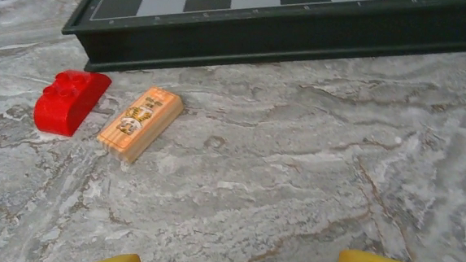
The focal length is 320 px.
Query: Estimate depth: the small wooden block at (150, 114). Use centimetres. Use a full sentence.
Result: The distance from the camera to the small wooden block at (150, 114) is 22.8 centimetres.
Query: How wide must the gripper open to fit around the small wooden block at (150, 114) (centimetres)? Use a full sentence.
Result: The small wooden block at (150, 114) has a width of 3.1 centimetres.
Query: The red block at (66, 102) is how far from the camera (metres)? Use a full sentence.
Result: The estimated depth of the red block at (66, 102) from the camera is 0.239 metres.
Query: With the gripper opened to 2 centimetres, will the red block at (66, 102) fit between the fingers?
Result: no
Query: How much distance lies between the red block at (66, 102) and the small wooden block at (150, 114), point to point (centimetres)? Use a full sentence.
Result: The actual distance between the red block at (66, 102) and the small wooden block at (150, 114) is close to 6.9 centimetres.
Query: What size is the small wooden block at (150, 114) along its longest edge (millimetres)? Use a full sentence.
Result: The longest side of the small wooden block at (150, 114) is approximately 62 millimetres.
